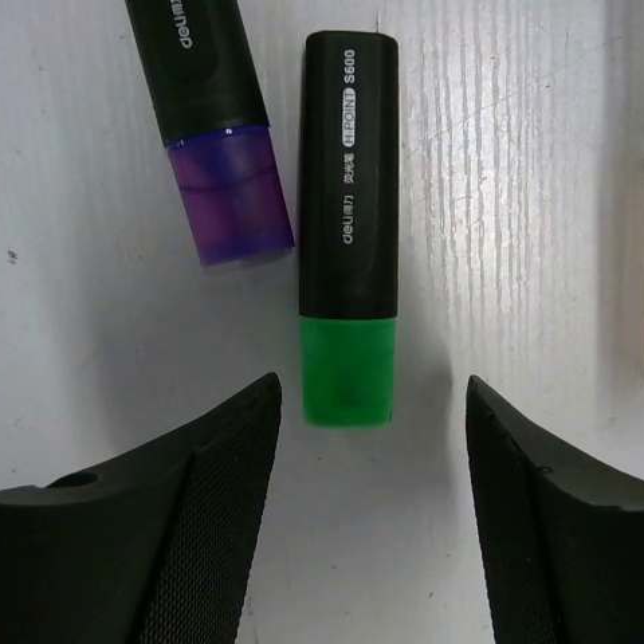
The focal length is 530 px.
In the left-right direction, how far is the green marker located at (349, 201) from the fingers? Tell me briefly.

0.005 metres left to line up with the green marker located at (349, 201).

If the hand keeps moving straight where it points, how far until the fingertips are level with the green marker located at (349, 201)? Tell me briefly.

Estimated 0.030 metres.

